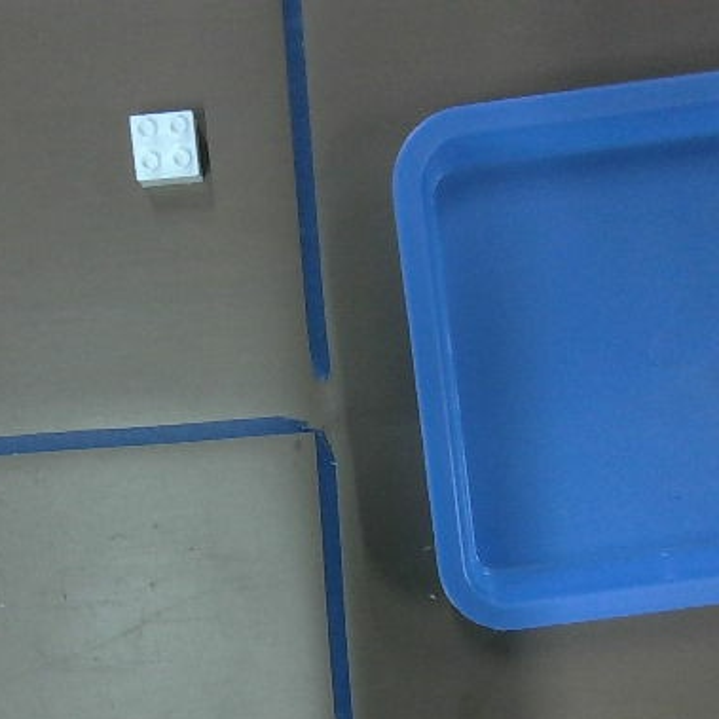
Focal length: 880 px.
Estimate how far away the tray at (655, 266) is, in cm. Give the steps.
Actual span ~ 26.5 cm
Edges: (641, 82), (705, 603)
Apparent span = sqrt((705 - 641)**2 + (603 - 82)**2) = 525 px
Distance from the camera = focal length * actual span / apparent span = 880 * 26.5 / 525 = 44.4 cm
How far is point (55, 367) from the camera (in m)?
0.48
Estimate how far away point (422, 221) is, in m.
0.43
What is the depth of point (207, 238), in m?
0.47
